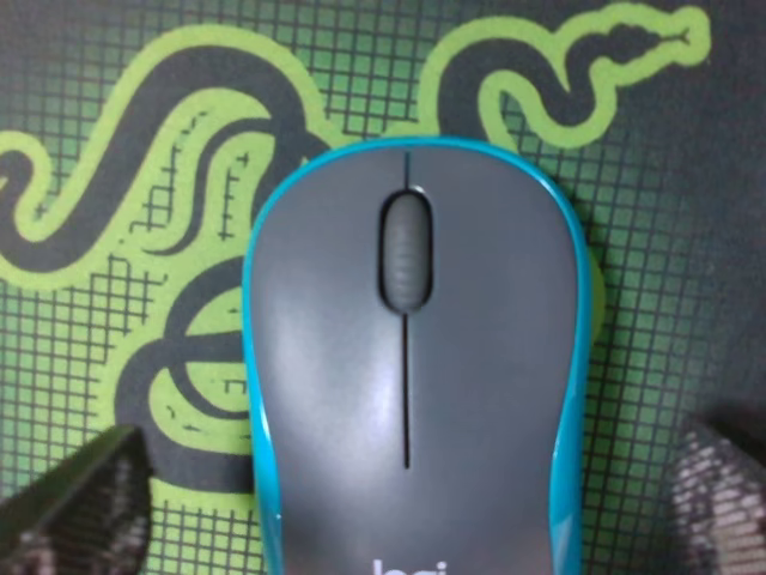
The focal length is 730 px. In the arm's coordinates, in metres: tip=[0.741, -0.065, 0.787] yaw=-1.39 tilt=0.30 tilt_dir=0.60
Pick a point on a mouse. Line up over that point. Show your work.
Mouse: pixel (415, 276)
Where the gripper would land: (400, 470)
Error right in the picture ≈ 0.002 m
Error up in the picture ≈ 0.032 m
Picture right, in the arm's axes = (cos(yaw), sin(yaw)) = (cos(-1.39), sin(-1.39)) = (0.180, -0.984)
Picture up, in the arm's axes = (-sin(yaw), cos(yaw)) = (0.984, 0.180)
Move = error right * picture right + error up * picture up = 0.002 * (0.180, -0.984) + 0.032 * (0.984, 0.180) = (0.032, 0.004) m
New position = tip + move = (0.741, -0.065) + (0.032, 0.004) = (0.773, -0.061) m
Distance to move = sqrt(0.032^2 + 0.004^2) = 0.032 m
Lined up before moving (within 0.02 m)? 0.032 >= 0.02, so no
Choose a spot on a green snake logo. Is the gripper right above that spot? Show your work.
Green snake logo: pixel (237, 119)
Where the gripper would land: (400, 470)
Error right in the picture ≈ -0.036 m
Error up in the picture ≈ 0.060 m
Picture right, in the arm's axes = (cos(yaw), sin(yaw)) = (cos(-1.39), sin(-1.39)) = (0.180, -0.984)
Picture up, in the arm's axes = (-sin(yaw), cos(yaw)) = (0.984, 0.180)
Move = error right * picture right + error up * picture up = -0.036 * (0.180, -0.984) + 0.060 * (0.984, 0.180) = (0.053, 0.046) m
New position = tip + move = (0.741, -0.065) + (0.053, 0.046) = (0.794, -0.019) m
Distance to move = sqrt(0.053^2 + 0.046^2) = 0.070 m
Lined up (within 0.02 m)? 0.070 >= 0.02, so no
